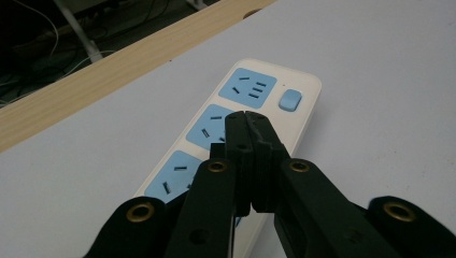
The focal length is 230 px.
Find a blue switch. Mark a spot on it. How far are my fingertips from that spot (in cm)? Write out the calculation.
Where the fingertips would meet: at (249, 133), depth: about 11.2 cm
Blue switch: at (290, 100), depth: about 16.2 cm
Forward = object depth - fingertip depth = 16.2 - 11.2 = 5.0 cm
Right of the fingertips: about 3.4 cm
Down from the fingertips: about -2.2 cm
Straight-line distance = sqrt(forward^2 + right^2 + down^2) = sqrt(5.0^2 + 3.4^2 + (-2.2)^2) = 6.4 cm
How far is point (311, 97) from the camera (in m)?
0.165
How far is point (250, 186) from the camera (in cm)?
8.0
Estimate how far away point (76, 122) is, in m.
0.213
